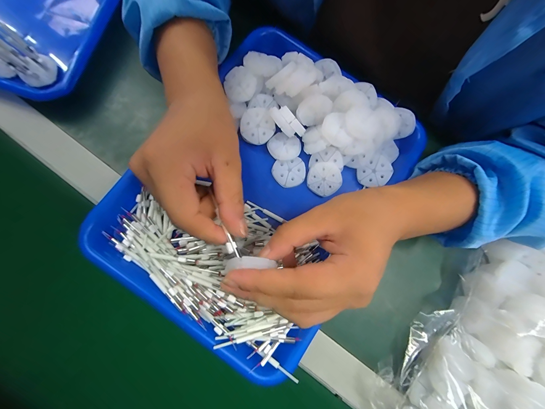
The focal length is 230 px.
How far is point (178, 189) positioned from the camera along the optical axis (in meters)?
0.157

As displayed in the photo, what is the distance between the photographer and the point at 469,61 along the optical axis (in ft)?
0.672

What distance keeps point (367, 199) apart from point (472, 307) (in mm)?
175

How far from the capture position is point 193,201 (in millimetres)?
163

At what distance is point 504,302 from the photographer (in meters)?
0.235

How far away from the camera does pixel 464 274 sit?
0.873 ft

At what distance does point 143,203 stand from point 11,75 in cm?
22.7

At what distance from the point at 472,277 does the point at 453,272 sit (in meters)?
0.018

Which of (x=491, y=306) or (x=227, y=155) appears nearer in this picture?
(x=227, y=155)

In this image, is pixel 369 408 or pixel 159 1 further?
pixel 369 408

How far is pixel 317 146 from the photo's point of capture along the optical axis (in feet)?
0.843

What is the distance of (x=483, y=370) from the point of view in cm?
22.4

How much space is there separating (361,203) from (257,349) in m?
0.169

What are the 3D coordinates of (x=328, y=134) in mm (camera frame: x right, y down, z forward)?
(60, -75, 252)

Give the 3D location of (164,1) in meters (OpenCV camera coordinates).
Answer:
(-0.094, -0.177, 0.204)

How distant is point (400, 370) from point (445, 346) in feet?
0.168

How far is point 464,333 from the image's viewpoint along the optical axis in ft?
0.776

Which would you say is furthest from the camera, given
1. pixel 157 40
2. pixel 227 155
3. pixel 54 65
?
pixel 54 65

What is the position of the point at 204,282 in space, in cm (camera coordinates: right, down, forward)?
(-6.6, 7.4, 22.5)

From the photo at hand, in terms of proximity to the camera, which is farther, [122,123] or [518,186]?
[122,123]

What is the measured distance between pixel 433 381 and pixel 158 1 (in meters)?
0.432

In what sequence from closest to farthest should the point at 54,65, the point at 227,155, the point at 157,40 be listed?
the point at 227,155 → the point at 157,40 → the point at 54,65

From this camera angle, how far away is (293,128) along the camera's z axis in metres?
0.259
